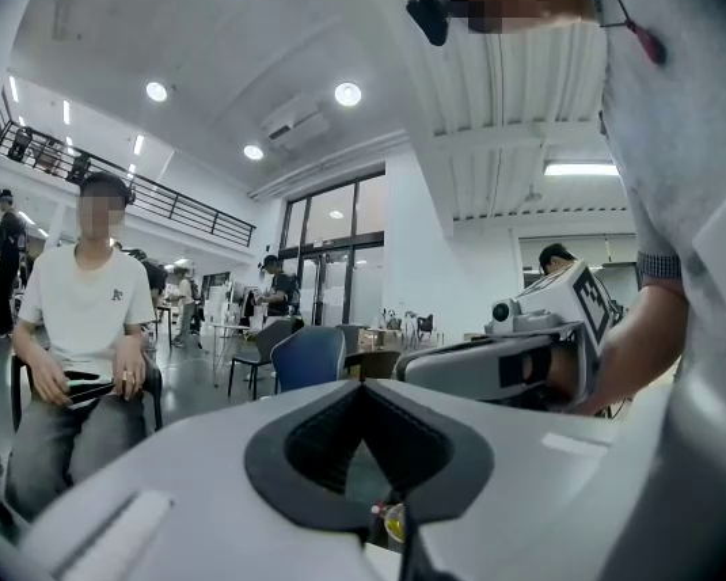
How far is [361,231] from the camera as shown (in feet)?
15.54

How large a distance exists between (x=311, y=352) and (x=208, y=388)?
5.777ft

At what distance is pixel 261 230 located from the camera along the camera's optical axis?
600.1 cm

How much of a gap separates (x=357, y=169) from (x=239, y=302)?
500.2cm

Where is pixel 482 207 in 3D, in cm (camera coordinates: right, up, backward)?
(191.9, 131.9, -285.4)

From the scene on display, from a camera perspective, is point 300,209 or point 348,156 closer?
point 348,156

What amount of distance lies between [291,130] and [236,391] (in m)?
5.39

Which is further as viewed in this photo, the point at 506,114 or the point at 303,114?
the point at 303,114

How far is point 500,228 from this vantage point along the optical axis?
310.4 centimetres

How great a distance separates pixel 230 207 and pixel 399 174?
513.8 centimetres

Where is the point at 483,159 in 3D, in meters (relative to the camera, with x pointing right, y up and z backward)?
(1.375, 1.466, -1.861)

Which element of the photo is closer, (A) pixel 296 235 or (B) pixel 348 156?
(B) pixel 348 156

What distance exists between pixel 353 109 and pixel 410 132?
11.285ft

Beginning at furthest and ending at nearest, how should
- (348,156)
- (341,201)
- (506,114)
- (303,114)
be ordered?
(341,201), (348,156), (303,114), (506,114)

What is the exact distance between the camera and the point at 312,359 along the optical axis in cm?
95.1

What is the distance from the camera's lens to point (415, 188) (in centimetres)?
389.4

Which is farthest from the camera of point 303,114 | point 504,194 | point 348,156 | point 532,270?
point 348,156

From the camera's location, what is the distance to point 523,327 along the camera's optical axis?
165 mm

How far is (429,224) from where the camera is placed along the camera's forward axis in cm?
368.2

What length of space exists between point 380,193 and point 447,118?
335.6 cm

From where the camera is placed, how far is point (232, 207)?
17.978 ft

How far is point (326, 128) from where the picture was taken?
13.118 ft

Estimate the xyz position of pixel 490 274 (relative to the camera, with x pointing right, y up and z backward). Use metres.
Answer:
(2.137, 0.244, -3.105)
